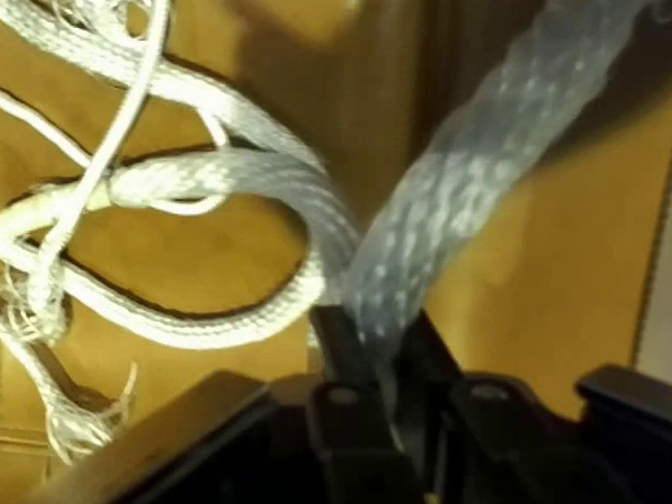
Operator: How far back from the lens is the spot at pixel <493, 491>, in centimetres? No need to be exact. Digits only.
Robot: 11
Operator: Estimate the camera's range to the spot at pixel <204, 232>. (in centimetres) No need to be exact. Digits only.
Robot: 36
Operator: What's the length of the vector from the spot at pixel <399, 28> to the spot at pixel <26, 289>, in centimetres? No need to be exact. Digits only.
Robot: 21
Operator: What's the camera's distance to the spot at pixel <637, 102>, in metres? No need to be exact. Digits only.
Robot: 0.34
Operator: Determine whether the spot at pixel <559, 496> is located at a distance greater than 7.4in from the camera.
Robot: no
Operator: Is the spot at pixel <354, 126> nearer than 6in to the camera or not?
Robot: no
